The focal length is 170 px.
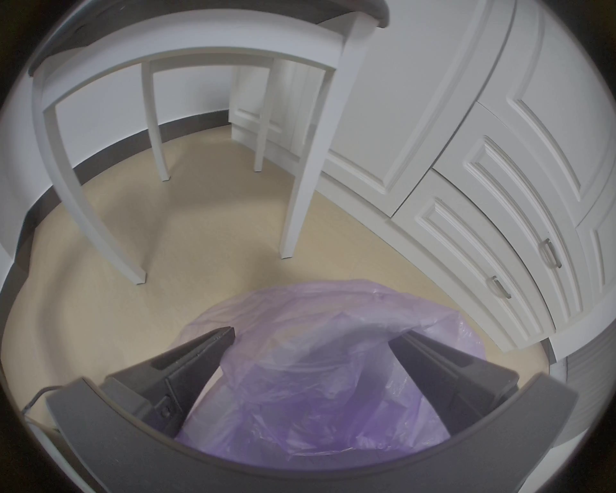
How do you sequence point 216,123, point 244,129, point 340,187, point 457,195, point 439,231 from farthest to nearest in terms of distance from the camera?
point 216,123 → point 244,129 → point 340,187 → point 439,231 → point 457,195

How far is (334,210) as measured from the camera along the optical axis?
21.21 inches

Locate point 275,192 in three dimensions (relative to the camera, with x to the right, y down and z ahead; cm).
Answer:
(-10.6, -17.5, 51.4)

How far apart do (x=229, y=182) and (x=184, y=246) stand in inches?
10.49

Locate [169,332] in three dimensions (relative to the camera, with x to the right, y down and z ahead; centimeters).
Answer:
(-25.2, 15.6, 22.5)

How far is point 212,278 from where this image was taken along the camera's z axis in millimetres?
309

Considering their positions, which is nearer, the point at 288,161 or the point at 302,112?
the point at 302,112

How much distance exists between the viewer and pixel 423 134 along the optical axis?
0.277 metres

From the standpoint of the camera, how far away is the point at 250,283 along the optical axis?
0.326 m

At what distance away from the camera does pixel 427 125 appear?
262mm

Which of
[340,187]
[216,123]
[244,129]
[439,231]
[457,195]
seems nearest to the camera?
[457,195]

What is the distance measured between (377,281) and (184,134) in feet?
3.516

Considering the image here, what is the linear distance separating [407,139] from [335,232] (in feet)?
1.005

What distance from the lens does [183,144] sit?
57.7 cm

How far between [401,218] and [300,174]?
0.345 m

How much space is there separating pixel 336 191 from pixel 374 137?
0.676ft

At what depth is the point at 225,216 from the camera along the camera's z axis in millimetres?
407

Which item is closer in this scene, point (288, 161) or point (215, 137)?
point (288, 161)

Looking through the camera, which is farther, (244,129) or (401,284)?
(244,129)

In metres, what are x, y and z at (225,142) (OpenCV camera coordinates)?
(-0.387, -0.488, 0.651)

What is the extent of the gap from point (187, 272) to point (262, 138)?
0.445 m

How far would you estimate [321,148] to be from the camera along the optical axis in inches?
7.42

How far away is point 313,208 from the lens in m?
0.518
